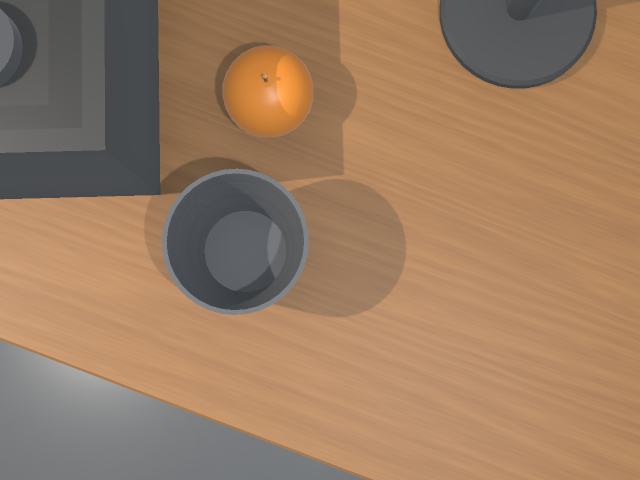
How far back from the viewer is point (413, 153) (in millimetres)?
647

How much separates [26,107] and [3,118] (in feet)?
0.06

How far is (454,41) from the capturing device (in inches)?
25.23

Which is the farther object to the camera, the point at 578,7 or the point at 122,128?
the point at 578,7

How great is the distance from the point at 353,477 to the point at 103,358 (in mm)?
879

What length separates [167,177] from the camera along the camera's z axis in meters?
0.65

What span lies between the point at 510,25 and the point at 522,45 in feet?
0.06

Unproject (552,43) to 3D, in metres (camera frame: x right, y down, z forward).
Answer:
(0.167, -0.141, 0.641)

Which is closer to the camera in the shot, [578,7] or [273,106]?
[273,106]

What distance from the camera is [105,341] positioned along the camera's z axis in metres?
0.63

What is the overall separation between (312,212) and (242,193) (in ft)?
0.21

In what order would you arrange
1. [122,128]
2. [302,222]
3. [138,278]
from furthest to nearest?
[138,278], [302,222], [122,128]

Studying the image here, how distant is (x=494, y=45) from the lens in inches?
25.22

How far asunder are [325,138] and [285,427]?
209mm

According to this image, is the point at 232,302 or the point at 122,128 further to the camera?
the point at 232,302

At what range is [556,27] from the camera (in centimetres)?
64.2

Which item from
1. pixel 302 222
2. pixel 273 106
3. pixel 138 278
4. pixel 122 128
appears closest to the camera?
pixel 122 128

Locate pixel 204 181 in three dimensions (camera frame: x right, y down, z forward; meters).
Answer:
(-0.072, -0.037, 0.560)

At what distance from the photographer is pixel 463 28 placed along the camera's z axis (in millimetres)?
642

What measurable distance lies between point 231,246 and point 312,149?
0.300ft

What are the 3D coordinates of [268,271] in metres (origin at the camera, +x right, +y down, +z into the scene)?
(-0.037, 0.022, 0.635)

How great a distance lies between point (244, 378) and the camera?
63.2 centimetres

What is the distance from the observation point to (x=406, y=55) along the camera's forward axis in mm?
654
